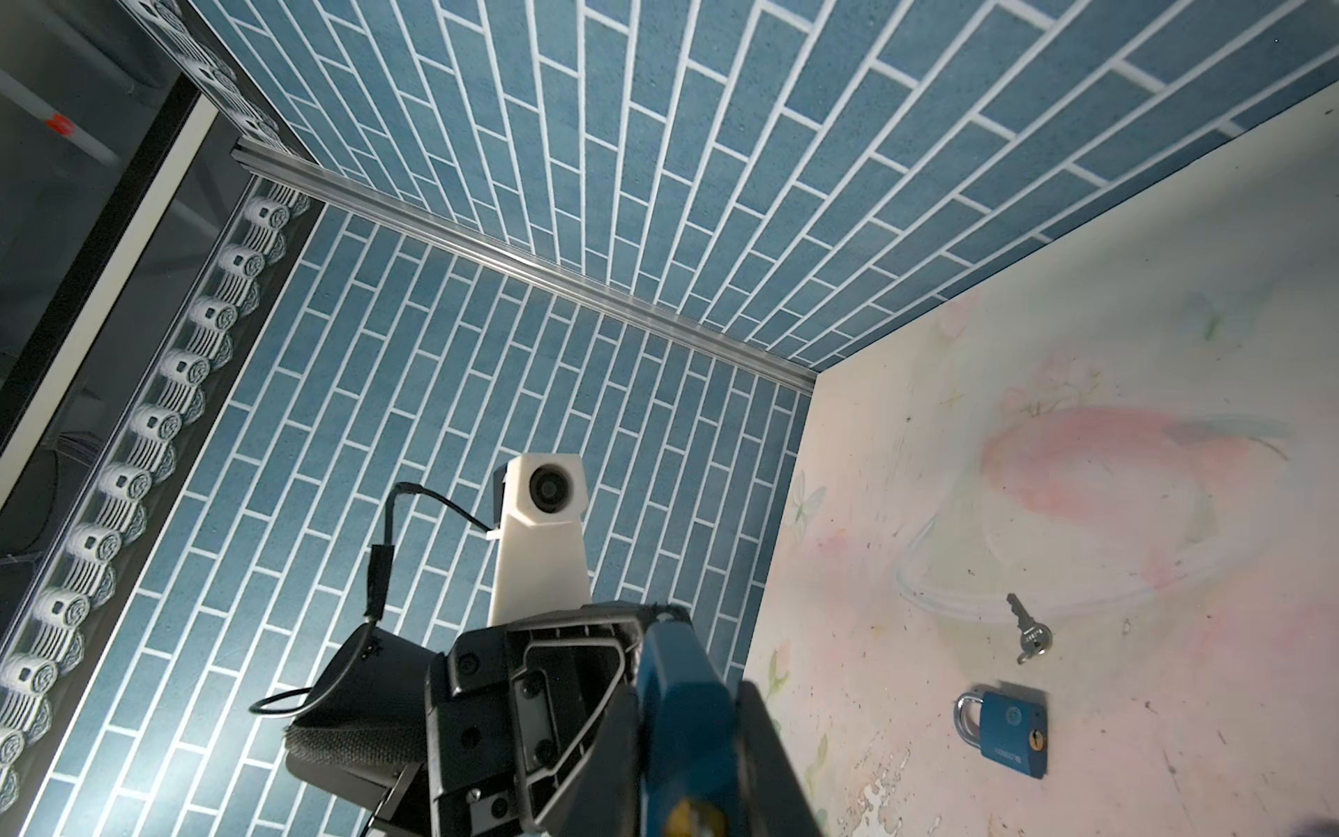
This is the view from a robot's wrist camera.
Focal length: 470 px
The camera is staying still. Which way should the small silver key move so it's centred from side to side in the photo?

left

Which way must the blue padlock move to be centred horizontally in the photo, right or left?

left

